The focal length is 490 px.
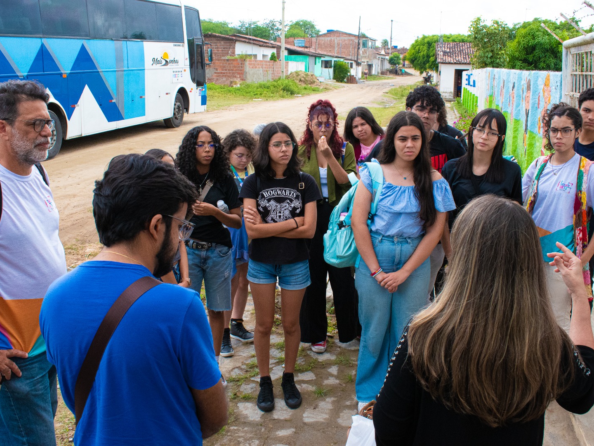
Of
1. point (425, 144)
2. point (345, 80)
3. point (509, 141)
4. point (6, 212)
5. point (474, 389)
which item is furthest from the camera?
point (345, 80)

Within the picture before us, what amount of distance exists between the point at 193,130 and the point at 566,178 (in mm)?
2625

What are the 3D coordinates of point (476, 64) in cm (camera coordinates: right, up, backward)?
(925, 815, -2529)

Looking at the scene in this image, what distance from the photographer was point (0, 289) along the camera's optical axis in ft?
6.96

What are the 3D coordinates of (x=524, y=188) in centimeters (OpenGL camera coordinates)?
(169, 25, -365)

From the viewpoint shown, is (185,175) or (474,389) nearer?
(474,389)

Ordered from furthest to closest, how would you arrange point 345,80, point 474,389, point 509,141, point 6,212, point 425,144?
1. point 345,80
2. point 509,141
3. point 425,144
4. point 6,212
5. point 474,389

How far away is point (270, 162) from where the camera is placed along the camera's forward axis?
336cm

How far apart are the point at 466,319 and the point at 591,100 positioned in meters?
3.50

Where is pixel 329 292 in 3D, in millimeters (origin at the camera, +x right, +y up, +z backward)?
(350, -748, -5306)

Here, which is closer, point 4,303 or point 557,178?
point 4,303

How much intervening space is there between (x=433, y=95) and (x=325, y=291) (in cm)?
184

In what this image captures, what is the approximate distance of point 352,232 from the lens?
321 centimetres

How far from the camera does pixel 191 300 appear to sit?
140 centimetres

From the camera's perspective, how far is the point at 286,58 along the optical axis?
2209 inches

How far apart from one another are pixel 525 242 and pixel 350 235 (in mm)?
1854

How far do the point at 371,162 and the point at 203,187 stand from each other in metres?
1.20

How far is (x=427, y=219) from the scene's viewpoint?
3041 mm

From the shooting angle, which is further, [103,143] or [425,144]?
[103,143]

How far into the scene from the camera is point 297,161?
136 inches

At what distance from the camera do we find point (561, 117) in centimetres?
333

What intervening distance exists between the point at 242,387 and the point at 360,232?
150 centimetres

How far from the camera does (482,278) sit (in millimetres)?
1378
